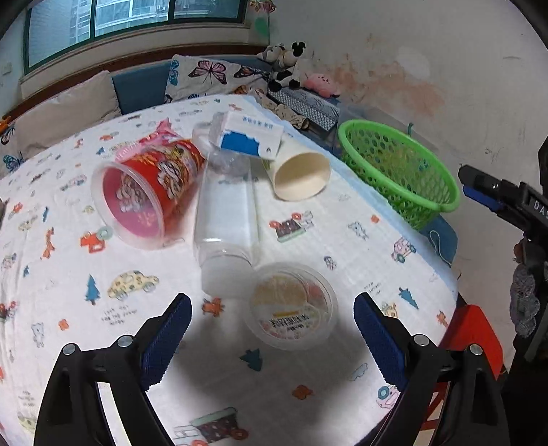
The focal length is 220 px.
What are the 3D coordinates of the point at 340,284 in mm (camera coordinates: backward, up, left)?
(-200, -59, -64)

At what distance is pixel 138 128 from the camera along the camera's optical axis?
1.200 ft

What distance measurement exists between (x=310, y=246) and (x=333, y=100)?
1.178 meters

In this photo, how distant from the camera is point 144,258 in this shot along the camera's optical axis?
0.185m

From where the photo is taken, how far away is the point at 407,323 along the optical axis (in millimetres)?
178

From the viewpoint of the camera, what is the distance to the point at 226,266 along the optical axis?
6.02 inches

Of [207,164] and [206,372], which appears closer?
[206,372]

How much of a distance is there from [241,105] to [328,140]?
67.6cm

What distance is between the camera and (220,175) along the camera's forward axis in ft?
0.740

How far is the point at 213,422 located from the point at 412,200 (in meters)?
0.337

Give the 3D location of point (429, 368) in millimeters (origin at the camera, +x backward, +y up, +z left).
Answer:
(-48, -47, -52)

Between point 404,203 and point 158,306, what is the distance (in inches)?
13.04

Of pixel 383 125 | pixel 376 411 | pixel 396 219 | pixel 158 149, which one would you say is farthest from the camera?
pixel 383 125

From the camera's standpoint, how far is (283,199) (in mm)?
267

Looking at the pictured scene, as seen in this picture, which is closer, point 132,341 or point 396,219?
point 132,341

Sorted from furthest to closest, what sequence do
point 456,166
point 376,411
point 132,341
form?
1. point 456,166
2. point 376,411
3. point 132,341

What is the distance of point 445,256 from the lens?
0.687 m

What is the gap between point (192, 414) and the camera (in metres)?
0.105

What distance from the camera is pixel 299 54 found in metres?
1.045

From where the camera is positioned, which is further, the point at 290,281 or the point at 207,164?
the point at 207,164

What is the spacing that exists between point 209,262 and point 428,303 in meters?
0.236

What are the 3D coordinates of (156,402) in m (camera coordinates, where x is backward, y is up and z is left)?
(-0.104, -0.129, 0.085)

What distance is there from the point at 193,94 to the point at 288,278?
114.8 cm
